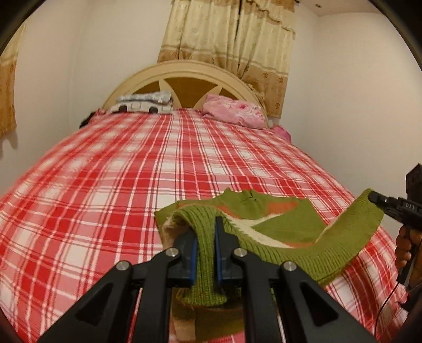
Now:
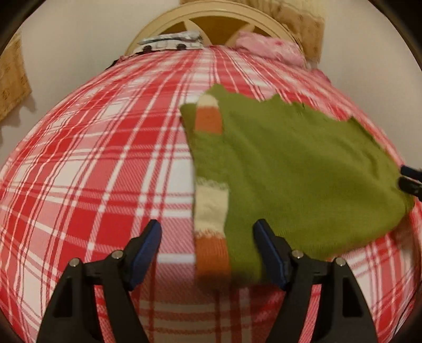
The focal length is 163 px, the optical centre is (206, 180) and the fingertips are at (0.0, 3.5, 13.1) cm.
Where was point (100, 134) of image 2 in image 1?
[95, 224]
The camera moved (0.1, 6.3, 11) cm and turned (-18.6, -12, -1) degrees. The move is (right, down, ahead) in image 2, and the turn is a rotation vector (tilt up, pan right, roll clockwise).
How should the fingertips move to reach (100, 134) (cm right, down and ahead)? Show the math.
Match in image 1: (95, 224)
Lens distortion: too large to triangulate
Depth: about 20.4 cm
Right of the camera: about -16.3 cm
Down from the camera: about -7.1 cm
Offset = (right, down, depth) - fingertips = (-16.3, -7.1, 20.4) - (0.0, 3.5, 13.1) = (-16.3, -10.6, 7.3) cm
Between the fingers? no
